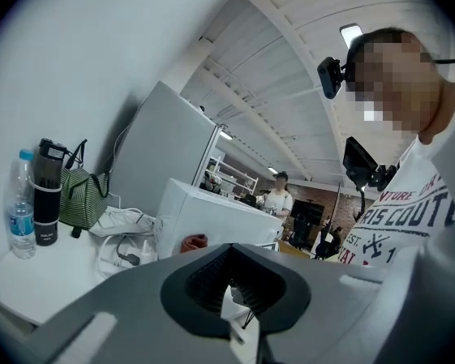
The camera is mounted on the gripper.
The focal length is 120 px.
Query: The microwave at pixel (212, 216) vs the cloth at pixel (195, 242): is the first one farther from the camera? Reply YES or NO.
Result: YES
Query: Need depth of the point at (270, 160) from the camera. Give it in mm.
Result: 5008 mm
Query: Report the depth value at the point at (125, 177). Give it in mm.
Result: 555 mm
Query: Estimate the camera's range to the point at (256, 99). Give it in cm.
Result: 222.1 cm
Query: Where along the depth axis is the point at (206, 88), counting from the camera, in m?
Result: 2.333 m
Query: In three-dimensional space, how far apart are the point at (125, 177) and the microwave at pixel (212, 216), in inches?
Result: 22.7 in
